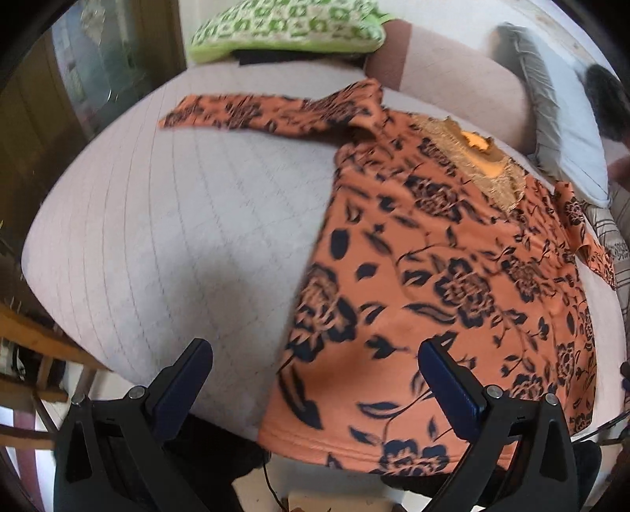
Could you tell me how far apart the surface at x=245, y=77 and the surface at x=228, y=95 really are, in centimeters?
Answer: 12.9 cm
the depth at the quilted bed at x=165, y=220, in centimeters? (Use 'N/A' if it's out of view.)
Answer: 20.4 cm
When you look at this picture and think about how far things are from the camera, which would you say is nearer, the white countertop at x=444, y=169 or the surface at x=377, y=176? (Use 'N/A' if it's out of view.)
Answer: N/A
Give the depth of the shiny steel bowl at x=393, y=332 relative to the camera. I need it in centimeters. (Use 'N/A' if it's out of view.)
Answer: N/A
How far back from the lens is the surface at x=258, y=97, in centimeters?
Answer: 33.6 cm
